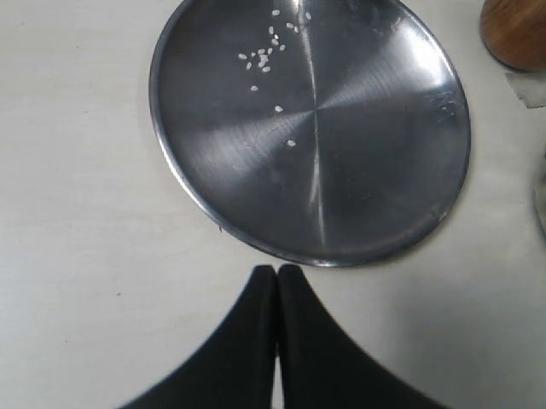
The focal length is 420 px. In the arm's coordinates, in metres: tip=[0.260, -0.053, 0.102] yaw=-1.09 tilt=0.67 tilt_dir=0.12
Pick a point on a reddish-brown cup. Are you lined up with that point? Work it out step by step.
Reddish-brown cup: pixel (517, 33)
Where the gripper would land if lowered vertically: (220, 297)
Error right in the picture ≈ 0.189 m
Error up in the picture ≈ 0.171 m
Picture right, in the arm's axes = (cos(yaw), sin(yaw)) = (cos(-1.09), sin(-1.09)) = (0.462, -0.887)
Picture up, in the arm's axes = (-sin(yaw), cos(yaw)) = (0.887, 0.462)
Move = error right × picture right + error up × picture up = 0.189 × (0.462, -0.887) + 0.171 × (0.887, 0.462) = (0.239, -0.089) m
New position = tip + move = (0.260, -0.053) + (0.239, -0.089) = (0.499, -0.142) m
Length of the move = √(0.239² + (-0.089)²) = 0.255 m
Lined up (within 0.02 m)? 0.255 ≥ 0.02, so no
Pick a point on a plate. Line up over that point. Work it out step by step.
Plate: pixel (366, 170)
Where the gripper would land if lowered vertically: (220, 297)
Error right in the picture ≈ 0.088 m
Error up in the picture ≈ 0.075 m
Picture right, in the arm's axes = (cos(yaw), sin(yaw)) = (cos(-1.09), sin(-1.09)) = (0.462, -0.887)
Picture up, in the arm's axes = (-sin(yaw), cos(yaw)) = (0.887, 0.462)
Move = error right × picture right + error up × picture up = 0.088 × (0.462, -0.887) + 0.075 × (0.887, 0.462) = (0.107, -0.043) m
New position = tip + move = (0.260, -0.053) + (0.107, -0.043) = (0.367, -0.096) m
Length of the move = √(0.107² + (-0.043)²) = 0.115 m
Lined up to begin with (within 0.02 m)? 0.115 ≥ 0.02, so no
